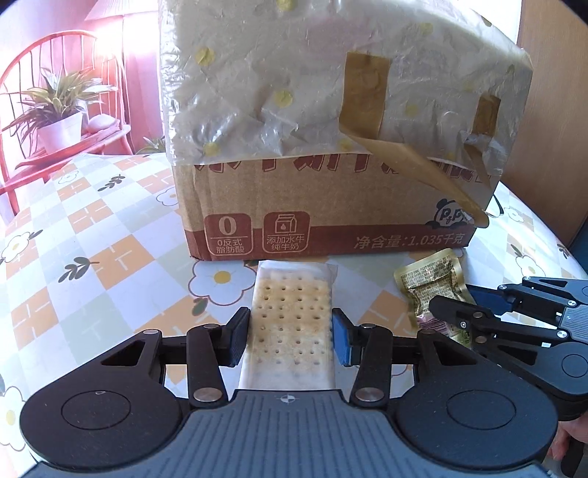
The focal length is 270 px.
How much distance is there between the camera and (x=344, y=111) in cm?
15.1

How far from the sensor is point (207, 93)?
13.5 centimetres

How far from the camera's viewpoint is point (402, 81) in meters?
0.139

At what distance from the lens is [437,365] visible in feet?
0.223

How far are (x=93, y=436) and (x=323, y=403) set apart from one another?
0.179 feet

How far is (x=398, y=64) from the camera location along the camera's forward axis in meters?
0.131

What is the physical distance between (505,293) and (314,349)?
172 millimetres

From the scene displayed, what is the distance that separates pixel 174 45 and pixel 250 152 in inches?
3.28

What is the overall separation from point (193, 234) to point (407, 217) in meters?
0.178

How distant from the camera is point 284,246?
0.741 ft

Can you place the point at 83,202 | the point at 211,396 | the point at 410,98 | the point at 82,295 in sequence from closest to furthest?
1. the point at 211,396
2. the point at 410,98
3. the point at 82,295
4. the point at 83,202

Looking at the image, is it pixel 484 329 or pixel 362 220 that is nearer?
pixel 484 329

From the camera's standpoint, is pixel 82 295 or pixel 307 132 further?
pixel 82 295

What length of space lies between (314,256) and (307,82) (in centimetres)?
14.7

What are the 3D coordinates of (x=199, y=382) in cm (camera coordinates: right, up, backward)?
(-2.4, -3.6, -6.5)

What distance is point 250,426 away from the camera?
0.049 m

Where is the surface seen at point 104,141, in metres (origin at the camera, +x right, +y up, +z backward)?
(-0.534, 0.311, -0.626)

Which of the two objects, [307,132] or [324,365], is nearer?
[324,365]

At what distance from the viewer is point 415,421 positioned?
4.7 cm

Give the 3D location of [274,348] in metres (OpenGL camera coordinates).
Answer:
(-0.007, -0.051, -0.132)

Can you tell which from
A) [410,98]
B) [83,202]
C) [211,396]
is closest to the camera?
[211,396]

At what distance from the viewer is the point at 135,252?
234mm

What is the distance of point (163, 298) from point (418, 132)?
0.749ft
